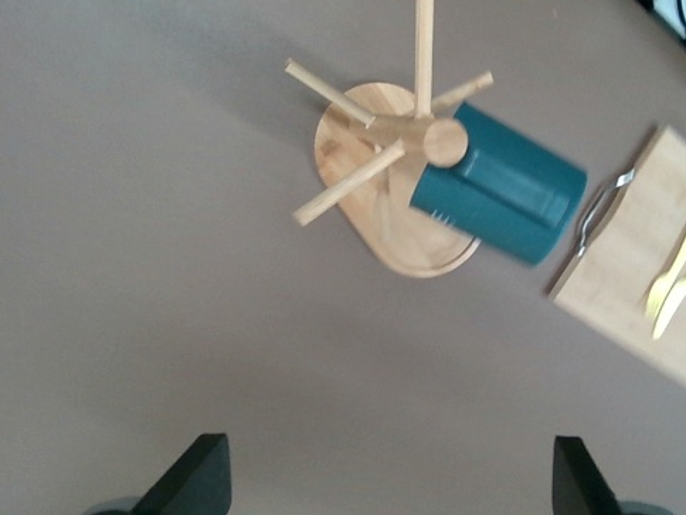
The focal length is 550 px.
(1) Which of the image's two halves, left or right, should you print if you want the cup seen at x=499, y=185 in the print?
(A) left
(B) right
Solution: B
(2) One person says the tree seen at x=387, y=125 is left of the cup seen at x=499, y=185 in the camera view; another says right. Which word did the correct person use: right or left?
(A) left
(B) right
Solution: A
